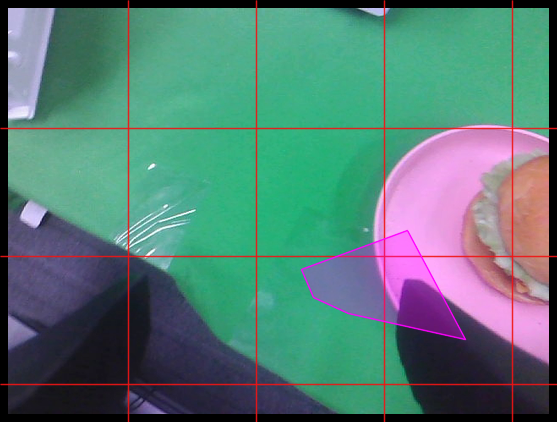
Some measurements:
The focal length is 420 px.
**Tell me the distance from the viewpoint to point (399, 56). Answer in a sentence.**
It's roughly 0.420 meters from the lens.

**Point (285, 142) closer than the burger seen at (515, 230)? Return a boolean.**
false

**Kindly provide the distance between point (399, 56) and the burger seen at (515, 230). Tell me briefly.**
Around 0.226 meters.

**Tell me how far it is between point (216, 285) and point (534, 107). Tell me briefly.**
Close to 0.326 meters.

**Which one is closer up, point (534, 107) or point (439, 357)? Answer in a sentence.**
The closer one is point (439, 357).

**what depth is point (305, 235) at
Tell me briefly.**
Roughly 0.368 meters.

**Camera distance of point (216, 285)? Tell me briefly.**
About 0.357 meters from the camera.

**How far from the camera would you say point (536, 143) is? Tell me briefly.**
Maybe 0.321 meters.

